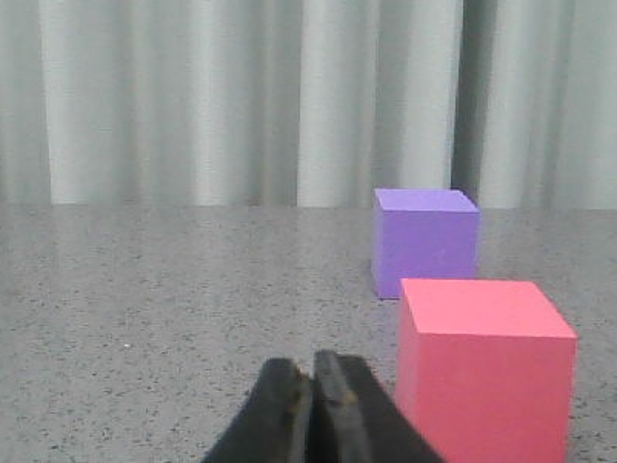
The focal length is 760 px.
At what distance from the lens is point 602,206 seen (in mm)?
733

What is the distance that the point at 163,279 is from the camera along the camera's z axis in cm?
51.3

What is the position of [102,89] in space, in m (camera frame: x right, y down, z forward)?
(-0.187, -0.128, 0.691)

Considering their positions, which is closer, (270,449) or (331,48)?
(270,449)

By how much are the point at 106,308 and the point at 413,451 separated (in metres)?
0.402

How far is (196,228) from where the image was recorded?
2.075 feet

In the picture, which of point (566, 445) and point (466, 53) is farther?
point (466, 53)

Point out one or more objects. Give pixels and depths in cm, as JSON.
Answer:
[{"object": "pinkish-red cube", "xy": [485, 374], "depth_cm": 29.3}, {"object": "purple cube", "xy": [425, 240], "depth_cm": 47.4}]

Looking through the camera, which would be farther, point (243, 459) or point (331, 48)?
point (331, 48)

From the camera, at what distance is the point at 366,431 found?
0.285ft

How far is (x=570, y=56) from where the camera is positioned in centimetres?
69.7

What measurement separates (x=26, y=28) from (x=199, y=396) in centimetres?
45.5

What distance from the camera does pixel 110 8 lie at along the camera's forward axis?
26.55 inches

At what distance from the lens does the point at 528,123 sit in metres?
0.695

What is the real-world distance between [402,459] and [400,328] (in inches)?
10.13

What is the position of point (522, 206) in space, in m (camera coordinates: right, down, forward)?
(0.204, -0.023, 0.726)

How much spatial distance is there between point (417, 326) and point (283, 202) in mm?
451

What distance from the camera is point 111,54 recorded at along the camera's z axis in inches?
27.01
